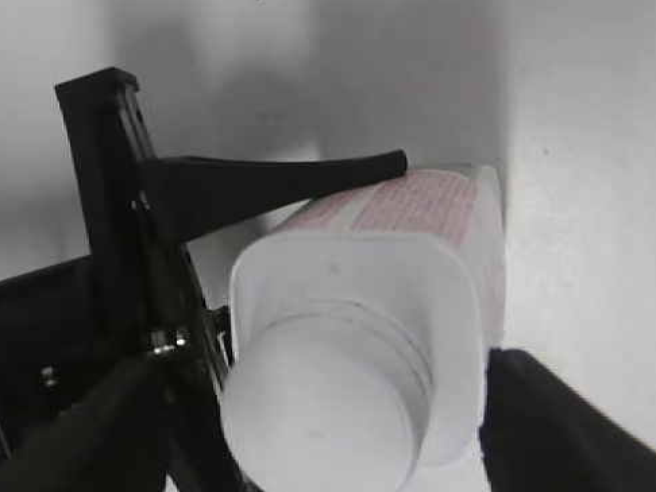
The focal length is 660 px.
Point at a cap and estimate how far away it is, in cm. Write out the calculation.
Position in the image: (324, 429)
Edge pixels: (239, 357), (417, 456)
Size in the image = √((417 - 239)² + (456 - 357)²) = 204 px
Real size ≈ 3.6 cm
Distance from the camera = focal length × real size / size in the image = 660 × 3.6 / 204 = 11.6 cm
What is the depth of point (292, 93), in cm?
22.2
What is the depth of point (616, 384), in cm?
23.0
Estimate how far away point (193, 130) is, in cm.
23.7
